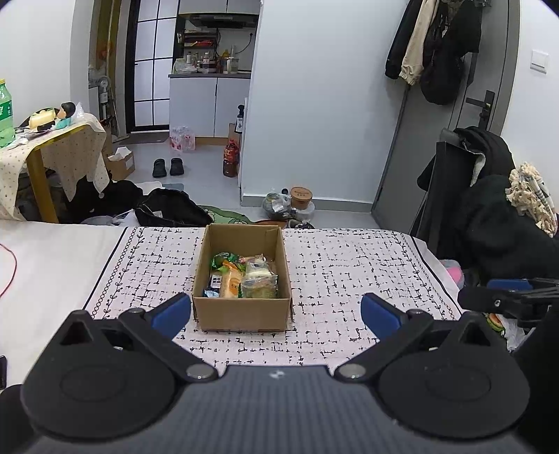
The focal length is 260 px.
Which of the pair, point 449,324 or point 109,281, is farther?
point 109,281

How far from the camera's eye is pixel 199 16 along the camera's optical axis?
6.125 ft

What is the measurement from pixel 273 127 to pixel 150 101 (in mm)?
2168

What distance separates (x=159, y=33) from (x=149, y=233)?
9.629ft

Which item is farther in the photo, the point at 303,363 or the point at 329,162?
the point at 329,162

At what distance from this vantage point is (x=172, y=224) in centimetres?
112.4

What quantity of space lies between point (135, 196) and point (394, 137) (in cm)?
168.2

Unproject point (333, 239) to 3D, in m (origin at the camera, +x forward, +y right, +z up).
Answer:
(0.671, 0.150, -0.016)

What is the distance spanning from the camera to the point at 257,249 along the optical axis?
569 millimetres

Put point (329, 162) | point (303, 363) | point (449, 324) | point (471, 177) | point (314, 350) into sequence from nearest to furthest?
point (449, 324) → point (303, 363) → point (314, 350) → point (471, 177) → point (329, 162)

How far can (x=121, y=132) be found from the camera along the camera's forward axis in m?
2.64

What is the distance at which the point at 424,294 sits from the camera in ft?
1.71

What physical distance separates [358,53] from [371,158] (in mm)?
690

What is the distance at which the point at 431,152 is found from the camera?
115.2cm

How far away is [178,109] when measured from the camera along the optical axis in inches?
90.64

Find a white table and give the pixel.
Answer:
(52,258)

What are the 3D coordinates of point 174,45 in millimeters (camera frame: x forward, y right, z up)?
(2231, -1173, 2149)

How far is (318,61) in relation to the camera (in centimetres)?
119.2

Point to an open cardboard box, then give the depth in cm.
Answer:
[242,311], 39.0 cm

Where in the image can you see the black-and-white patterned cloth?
(349,272)
